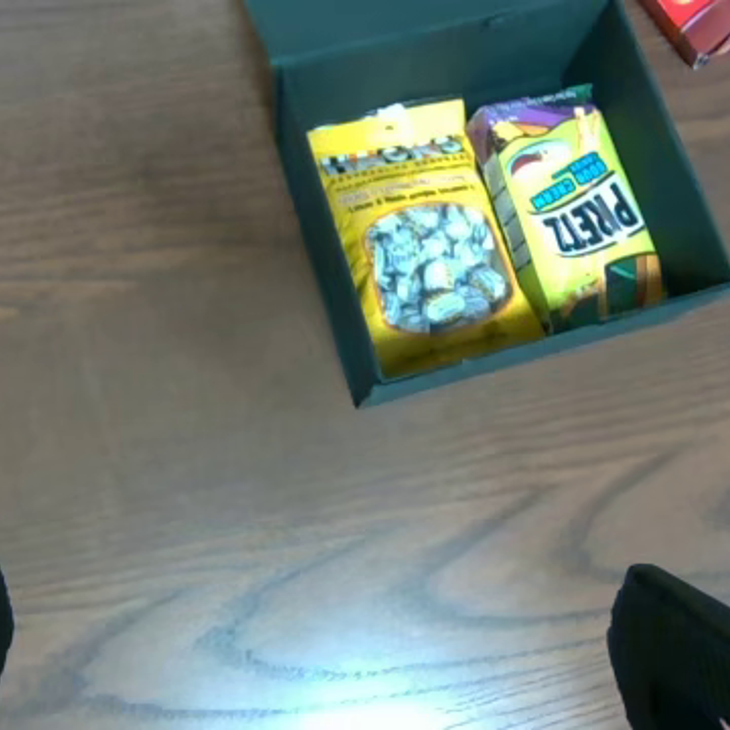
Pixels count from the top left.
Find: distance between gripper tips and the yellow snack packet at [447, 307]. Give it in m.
0.298 m
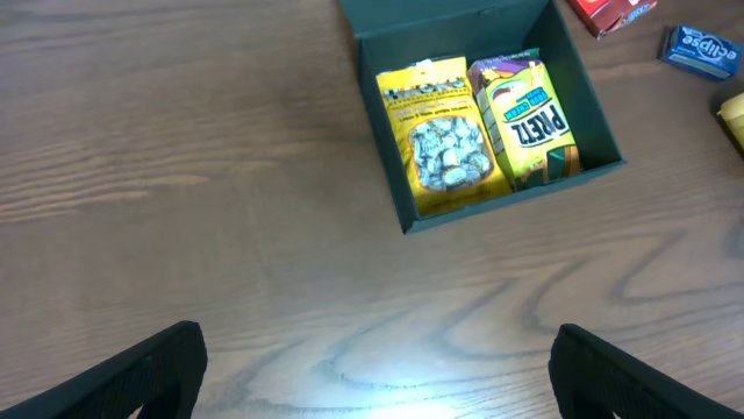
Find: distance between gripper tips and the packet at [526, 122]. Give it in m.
0.348 m
